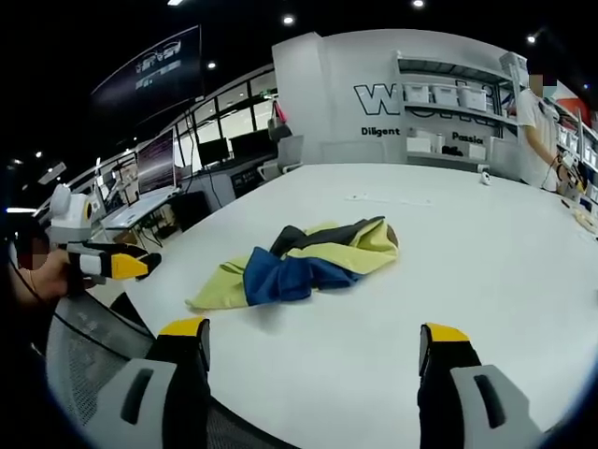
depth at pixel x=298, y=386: 0.16 m.
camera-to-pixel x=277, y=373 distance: 0.17 m.
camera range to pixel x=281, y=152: 2.37 m.
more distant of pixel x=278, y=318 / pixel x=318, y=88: Pixel x=318, y=88.
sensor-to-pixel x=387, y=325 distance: 0.21 m.
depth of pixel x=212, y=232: 0.52 m.
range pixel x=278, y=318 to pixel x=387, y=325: 0.14 m.
